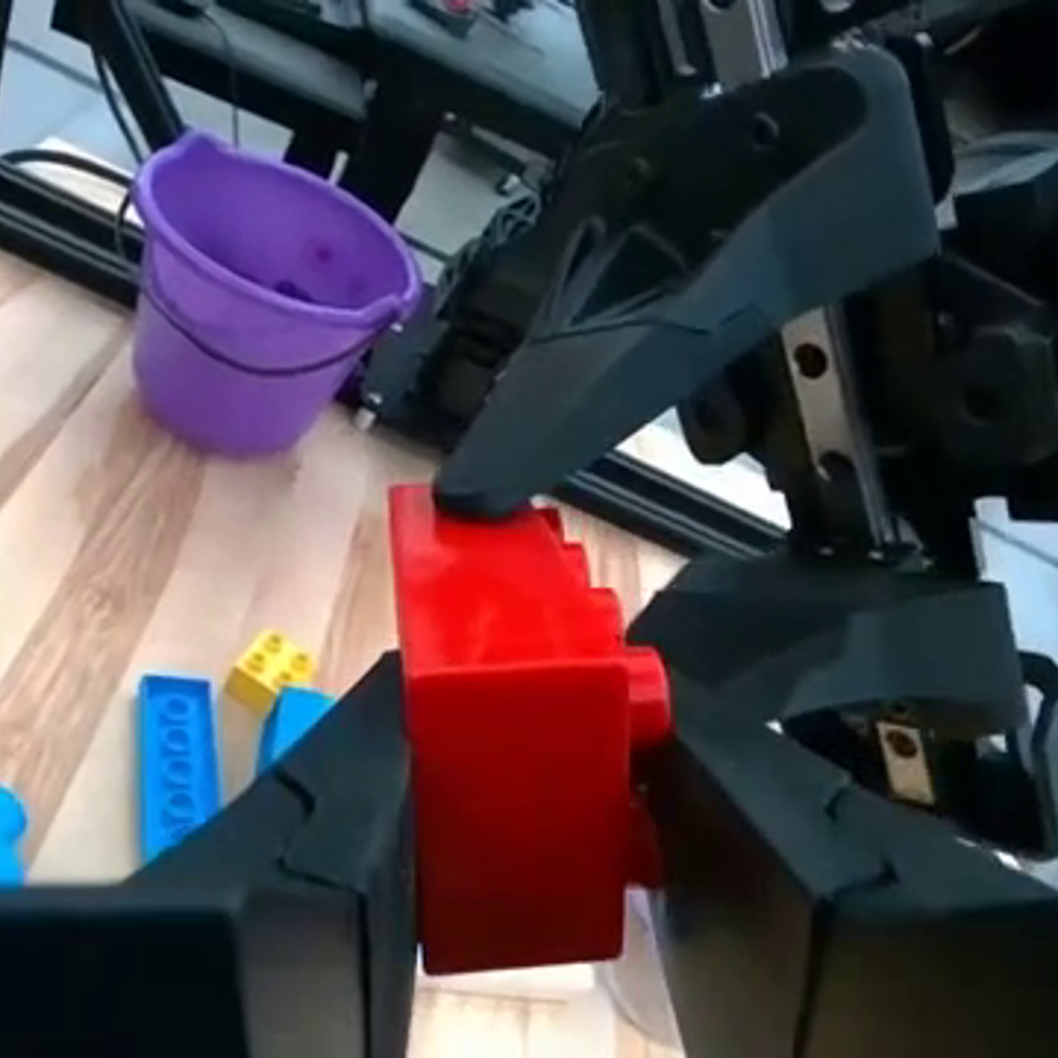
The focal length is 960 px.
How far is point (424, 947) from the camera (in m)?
0.086
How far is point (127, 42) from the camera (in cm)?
54.6
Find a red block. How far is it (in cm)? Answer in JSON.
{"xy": [536, 700], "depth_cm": 8.0}
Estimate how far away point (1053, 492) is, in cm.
16.1
